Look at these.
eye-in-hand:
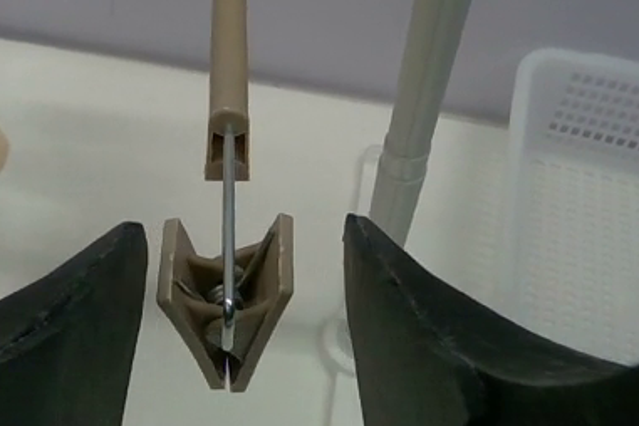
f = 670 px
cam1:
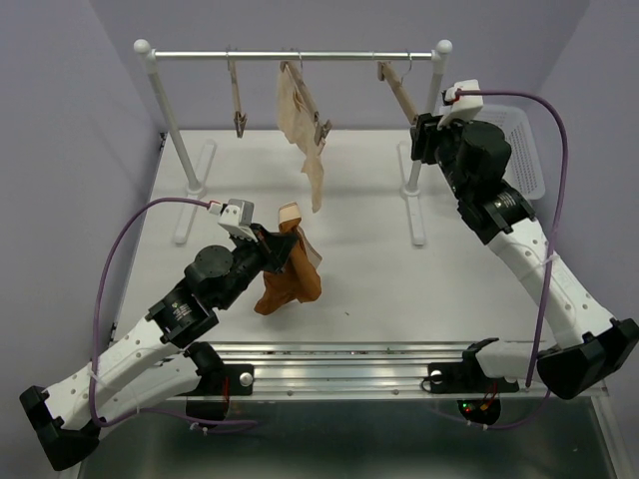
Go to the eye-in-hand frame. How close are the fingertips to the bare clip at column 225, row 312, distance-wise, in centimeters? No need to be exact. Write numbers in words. two centimetres
